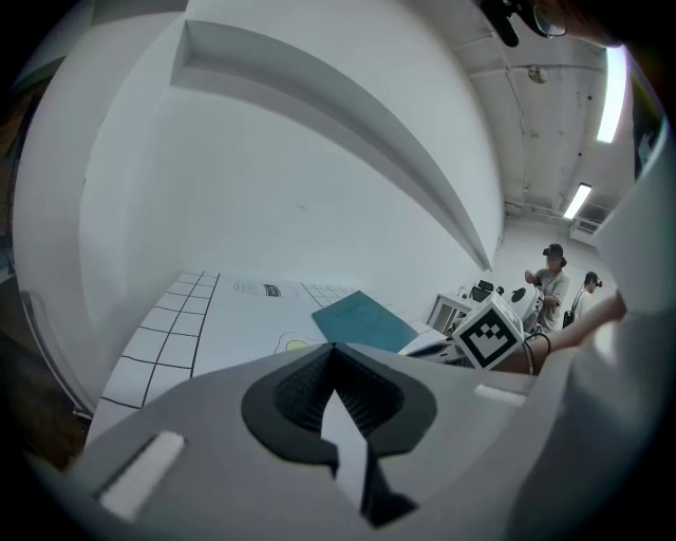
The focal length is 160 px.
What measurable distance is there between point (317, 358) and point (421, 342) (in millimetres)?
457

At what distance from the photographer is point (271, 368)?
7.0cm

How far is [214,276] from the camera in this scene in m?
0.427

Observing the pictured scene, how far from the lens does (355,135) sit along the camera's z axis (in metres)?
0.556

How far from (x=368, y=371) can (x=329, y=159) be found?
2.166 ft

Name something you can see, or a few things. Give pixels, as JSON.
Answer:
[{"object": "notebook", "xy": [359, 318]}]

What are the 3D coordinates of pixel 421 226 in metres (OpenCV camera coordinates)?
(0.579, -0.282, 0.993)

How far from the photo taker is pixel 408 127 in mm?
486

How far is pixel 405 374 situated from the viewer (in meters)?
0.064

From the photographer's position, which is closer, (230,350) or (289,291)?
(230,350)

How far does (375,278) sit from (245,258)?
2.140 ft

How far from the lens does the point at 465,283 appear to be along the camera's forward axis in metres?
2.178

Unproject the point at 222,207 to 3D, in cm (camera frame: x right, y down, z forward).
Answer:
(-34.8, -18.4, 40.9)

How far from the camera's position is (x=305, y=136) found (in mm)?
465

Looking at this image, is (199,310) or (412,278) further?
(412,278)

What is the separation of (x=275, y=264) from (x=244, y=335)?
13.10 inches

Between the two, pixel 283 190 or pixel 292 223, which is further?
pixel 292 223

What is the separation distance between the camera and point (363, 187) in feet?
2.154
